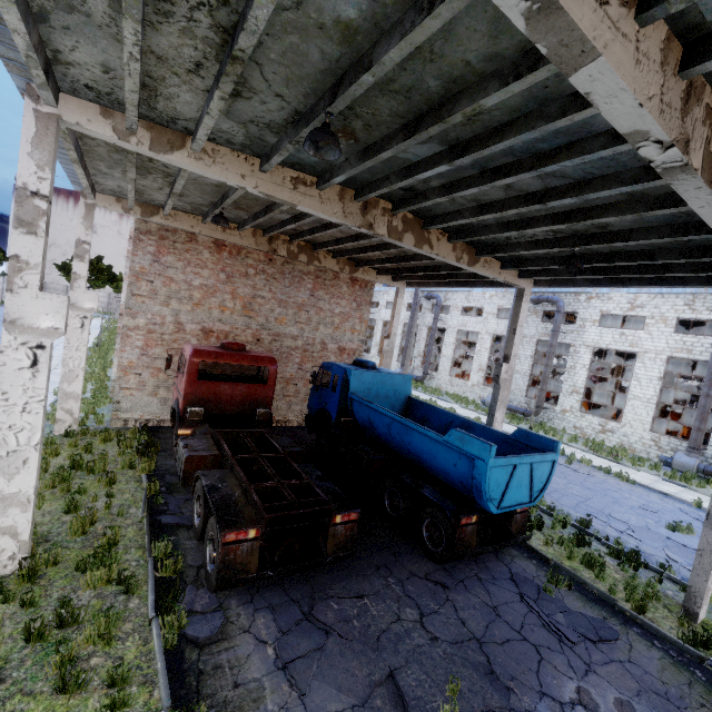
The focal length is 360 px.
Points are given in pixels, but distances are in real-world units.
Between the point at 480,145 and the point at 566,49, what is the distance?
9.03 feet

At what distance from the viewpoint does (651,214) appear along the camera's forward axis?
6277mm

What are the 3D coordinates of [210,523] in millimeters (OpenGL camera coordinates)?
(-2775, -3200, -6805)

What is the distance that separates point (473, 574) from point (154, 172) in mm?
12477

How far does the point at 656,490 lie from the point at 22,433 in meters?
23.3

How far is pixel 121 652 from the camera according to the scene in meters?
5.15

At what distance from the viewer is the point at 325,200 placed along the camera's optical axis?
8078 millimetres

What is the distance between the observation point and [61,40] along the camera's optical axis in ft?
14.4

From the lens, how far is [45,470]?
369 inches

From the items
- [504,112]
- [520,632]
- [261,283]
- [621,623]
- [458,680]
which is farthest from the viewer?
[261,283]

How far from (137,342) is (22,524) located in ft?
27.1

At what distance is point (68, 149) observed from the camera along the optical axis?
7.21 m

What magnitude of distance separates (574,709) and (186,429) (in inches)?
415

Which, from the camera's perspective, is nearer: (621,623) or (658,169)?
(658,169)

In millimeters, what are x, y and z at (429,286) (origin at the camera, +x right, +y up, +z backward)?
(3559, 3345, -17125)

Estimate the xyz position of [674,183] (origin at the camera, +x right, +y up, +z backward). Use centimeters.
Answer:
(389, 211, -434)

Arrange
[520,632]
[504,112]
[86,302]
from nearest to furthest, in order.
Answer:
[504,112]
[520,632]
[86,302]

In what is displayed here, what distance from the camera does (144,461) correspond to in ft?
34.6

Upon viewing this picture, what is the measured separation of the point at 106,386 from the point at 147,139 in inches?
563

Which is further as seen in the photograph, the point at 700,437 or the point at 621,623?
the point at 700,437

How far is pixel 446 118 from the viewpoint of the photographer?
462 centimetres

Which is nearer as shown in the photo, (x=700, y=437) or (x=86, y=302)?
(x=86, y=302)

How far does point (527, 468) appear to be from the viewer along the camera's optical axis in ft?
27.5
